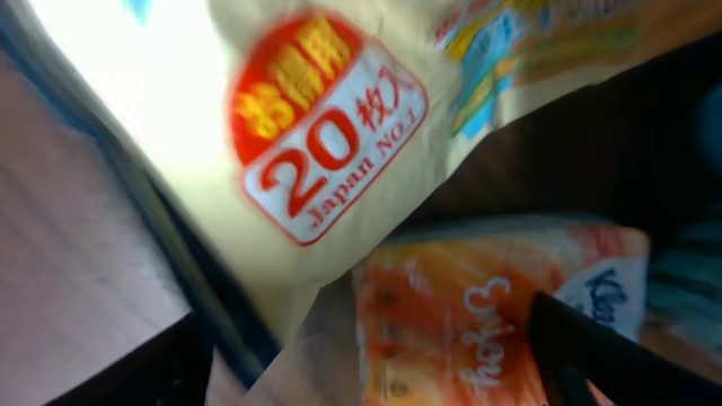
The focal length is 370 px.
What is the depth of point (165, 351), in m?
0.075
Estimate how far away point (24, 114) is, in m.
0.112
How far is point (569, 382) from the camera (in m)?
0.081
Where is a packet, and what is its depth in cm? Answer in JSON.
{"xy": [447, 282], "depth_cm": 8.5}
